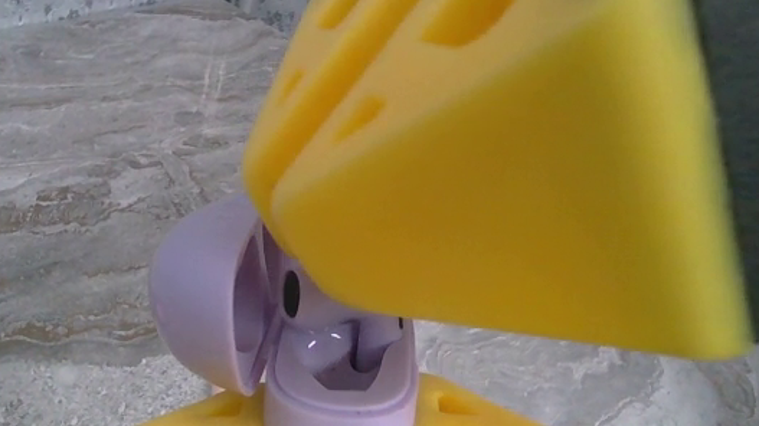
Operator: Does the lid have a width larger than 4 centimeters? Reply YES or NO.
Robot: NO
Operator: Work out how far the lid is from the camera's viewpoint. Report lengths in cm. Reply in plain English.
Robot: From where the picture was taken, the lid is about 6.8 centimeters away.
